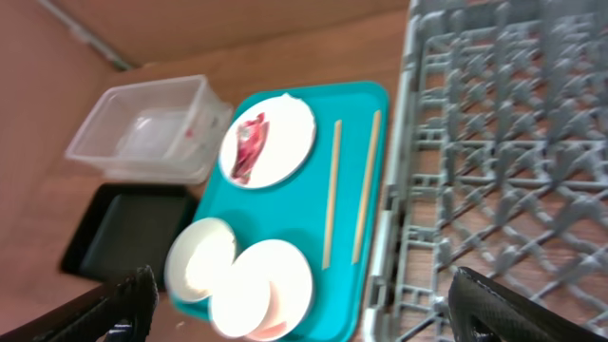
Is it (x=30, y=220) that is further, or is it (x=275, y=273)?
(x=30, y=220)

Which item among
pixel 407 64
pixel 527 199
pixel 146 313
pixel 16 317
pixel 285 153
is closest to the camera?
pixel 146 313

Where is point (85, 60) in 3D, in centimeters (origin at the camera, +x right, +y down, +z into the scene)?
(-68.0, -34.4, 96.0)

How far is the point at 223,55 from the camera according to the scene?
77.7cm

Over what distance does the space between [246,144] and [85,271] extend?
410mm

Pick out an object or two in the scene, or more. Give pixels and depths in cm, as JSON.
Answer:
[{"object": "shallow bin", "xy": [134, 238], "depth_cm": 58.8}]

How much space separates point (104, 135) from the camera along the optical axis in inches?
28.24

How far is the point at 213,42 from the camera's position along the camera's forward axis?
783mm

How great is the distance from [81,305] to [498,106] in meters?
0.469

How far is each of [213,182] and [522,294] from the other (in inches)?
18.61

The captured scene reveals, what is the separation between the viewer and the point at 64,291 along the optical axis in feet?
1.979

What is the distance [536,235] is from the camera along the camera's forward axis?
0.335 metres

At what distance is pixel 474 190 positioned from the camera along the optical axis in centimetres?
35.7

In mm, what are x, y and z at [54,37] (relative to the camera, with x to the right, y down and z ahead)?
(-720, -385, 890)

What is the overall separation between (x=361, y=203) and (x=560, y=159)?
22.4 cm

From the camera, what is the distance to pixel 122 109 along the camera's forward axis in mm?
741

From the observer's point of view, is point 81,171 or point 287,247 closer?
point 287,247

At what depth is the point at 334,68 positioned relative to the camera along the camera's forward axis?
1.948 feet
